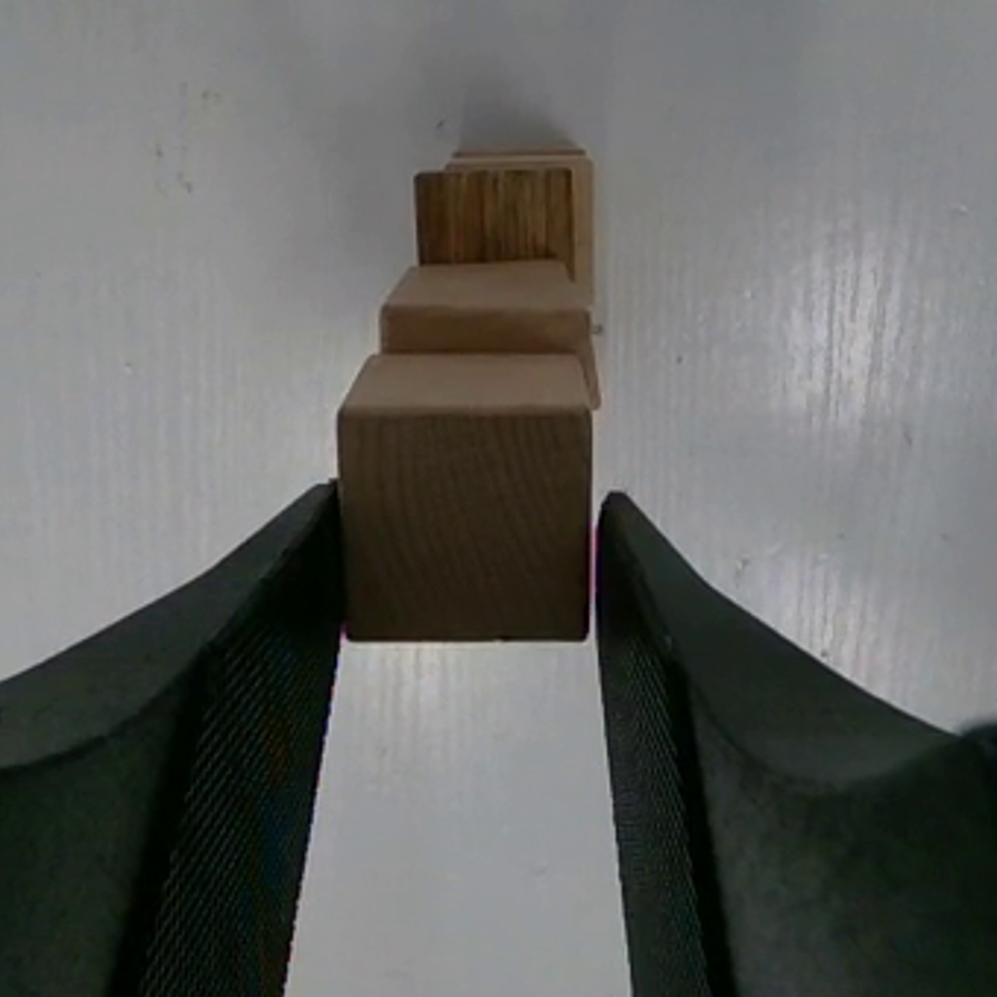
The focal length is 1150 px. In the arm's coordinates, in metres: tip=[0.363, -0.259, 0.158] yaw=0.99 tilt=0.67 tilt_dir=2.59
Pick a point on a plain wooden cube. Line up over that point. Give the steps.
Plain wooden cube: pixel (467, 450)
Going straight down, the gripper lands at: (466, 513)
Gap right in the picture ~ 0.001 m
Gap up in the picture ~ 0.013 m
Picture right, in the arm's axes = (cos(yaw), sin(yaw)) = (cos(0.99), sin(0.99)) = (0.549, 0.836)
Picture up, in the arm's axes = (-sin(yaw), cos(yaw)) = (-0.836, 0.549)
Move = gap right * picture right + gap up * picture up = 0.001 * (0.549, 0.836) + 0.013 * (-0.836, 0.549) = (-0.010, 0.008) m
New position = tip + move = (0.363, -0.259) + (-0.010, 0.008) = (0.353, -0.251) m
Distance to move = sqrt((-0.010)**2 + 0.008**2) = 0.013 m
Lined up to begin with (within 0.02 m)? 0.013 < 0.02, so yes
